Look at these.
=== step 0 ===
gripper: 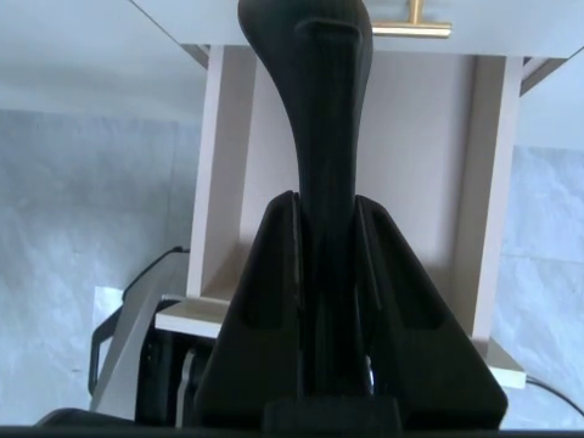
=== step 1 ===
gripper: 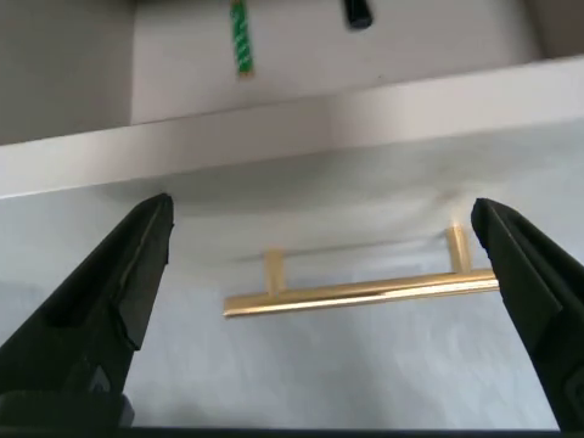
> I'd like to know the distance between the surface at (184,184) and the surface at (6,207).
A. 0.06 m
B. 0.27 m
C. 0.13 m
A
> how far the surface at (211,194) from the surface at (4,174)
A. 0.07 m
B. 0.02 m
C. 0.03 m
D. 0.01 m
A
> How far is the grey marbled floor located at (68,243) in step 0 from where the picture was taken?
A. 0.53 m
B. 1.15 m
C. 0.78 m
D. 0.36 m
B
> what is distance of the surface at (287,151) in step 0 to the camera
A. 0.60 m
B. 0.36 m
A
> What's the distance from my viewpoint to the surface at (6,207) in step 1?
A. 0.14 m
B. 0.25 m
A
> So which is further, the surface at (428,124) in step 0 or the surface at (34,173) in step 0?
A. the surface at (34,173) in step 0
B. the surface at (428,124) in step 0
A
